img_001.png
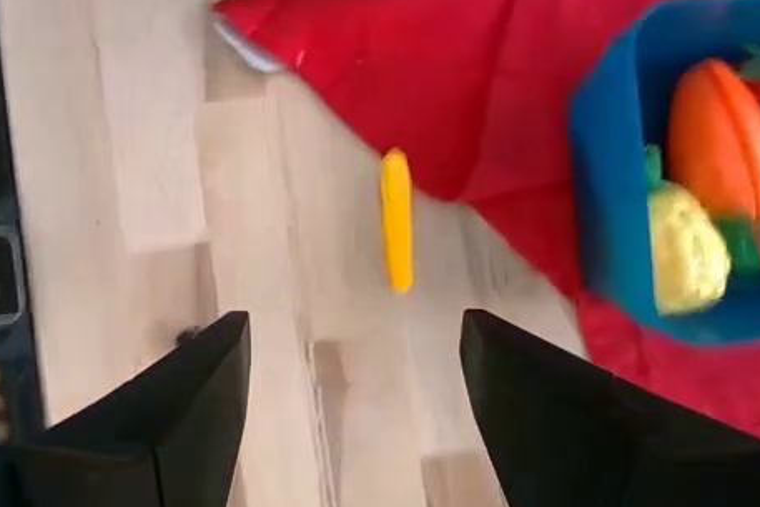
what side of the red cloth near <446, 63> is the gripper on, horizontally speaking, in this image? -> left
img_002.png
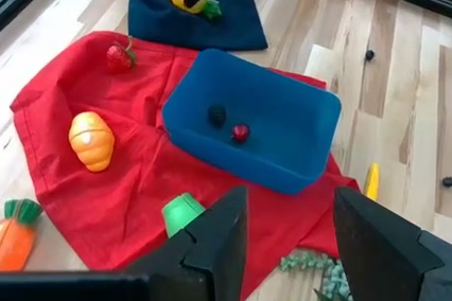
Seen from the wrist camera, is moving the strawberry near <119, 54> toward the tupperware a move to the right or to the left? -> right
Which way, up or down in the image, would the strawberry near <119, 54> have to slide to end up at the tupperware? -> down
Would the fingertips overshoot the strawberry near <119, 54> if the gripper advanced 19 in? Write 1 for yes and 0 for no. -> 1
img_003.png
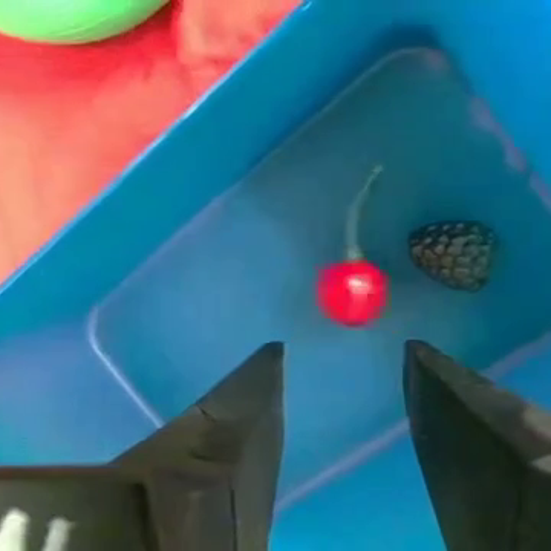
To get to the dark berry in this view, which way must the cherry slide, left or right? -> right
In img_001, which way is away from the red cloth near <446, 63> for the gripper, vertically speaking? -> down
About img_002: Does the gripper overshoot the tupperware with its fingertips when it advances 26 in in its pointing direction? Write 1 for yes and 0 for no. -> 1
